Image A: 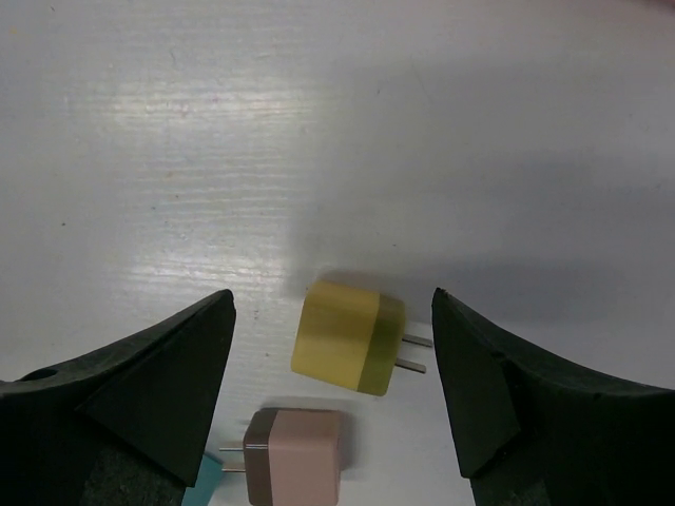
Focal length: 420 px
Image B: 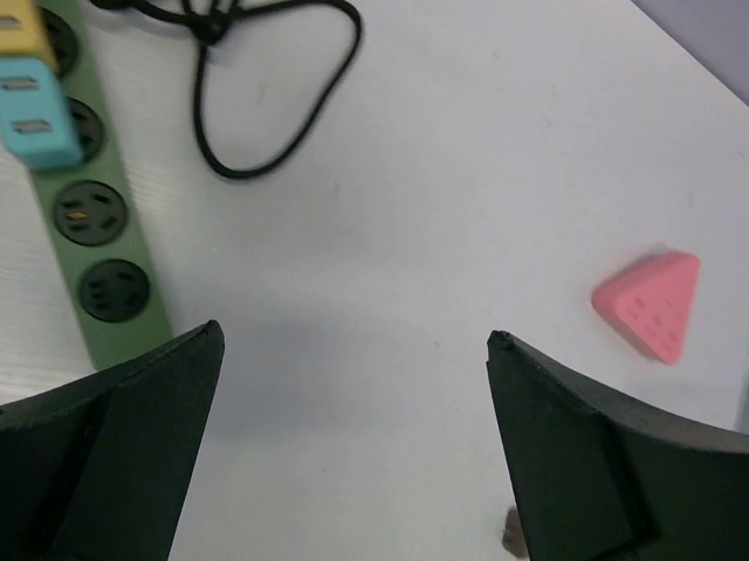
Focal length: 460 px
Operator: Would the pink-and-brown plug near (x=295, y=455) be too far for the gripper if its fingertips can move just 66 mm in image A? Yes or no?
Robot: Yes.
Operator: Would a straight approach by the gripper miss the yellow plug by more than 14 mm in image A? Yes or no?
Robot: Yes.
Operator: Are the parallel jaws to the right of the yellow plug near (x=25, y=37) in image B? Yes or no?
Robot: Yes.
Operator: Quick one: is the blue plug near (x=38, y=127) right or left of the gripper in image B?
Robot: Left.
